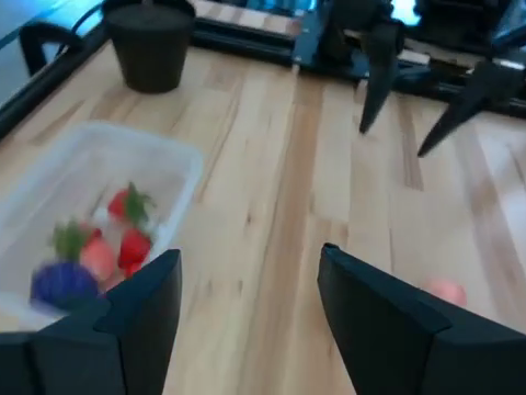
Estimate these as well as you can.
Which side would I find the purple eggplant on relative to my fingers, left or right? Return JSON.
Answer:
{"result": "left"}
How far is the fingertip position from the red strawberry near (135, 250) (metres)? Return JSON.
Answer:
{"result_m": 0.203}
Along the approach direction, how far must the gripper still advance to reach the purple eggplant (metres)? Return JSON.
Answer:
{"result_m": 0.120}
